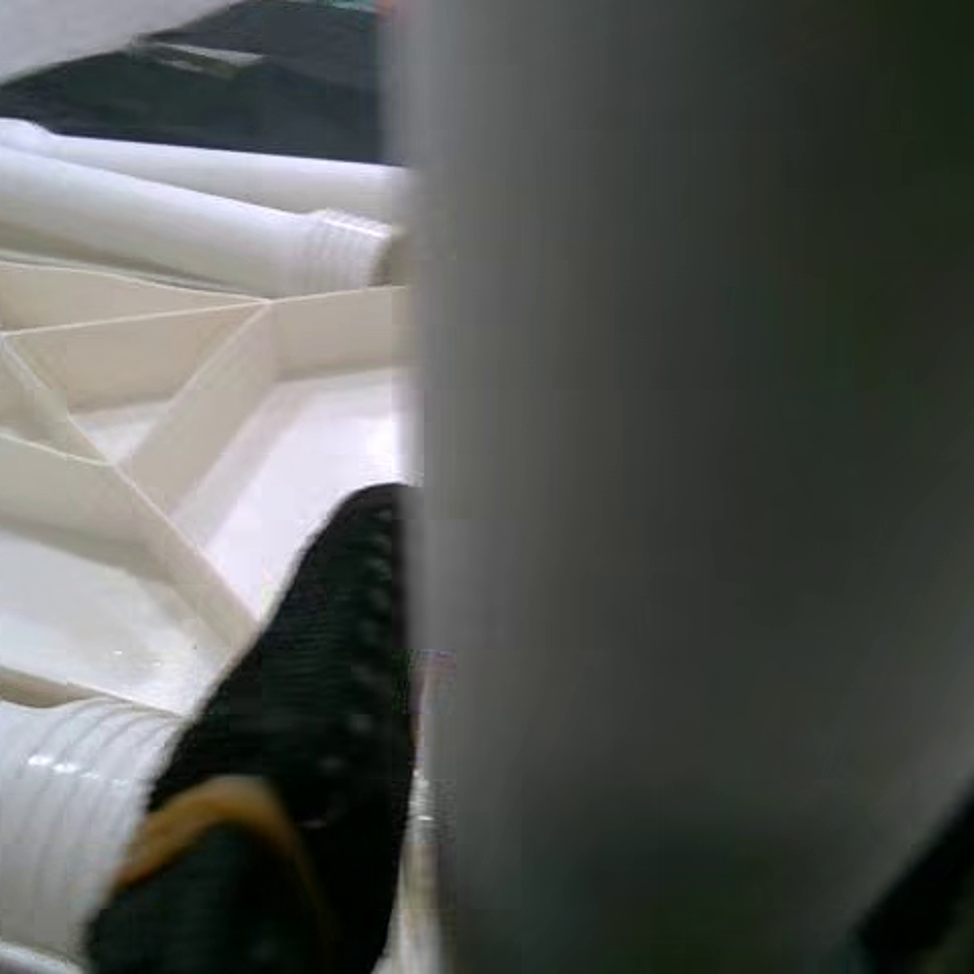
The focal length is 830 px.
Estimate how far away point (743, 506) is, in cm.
4.5
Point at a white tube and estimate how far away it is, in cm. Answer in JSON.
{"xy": [252, 248], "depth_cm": 32.2}
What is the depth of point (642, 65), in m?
0.04
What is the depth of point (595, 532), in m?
0.05
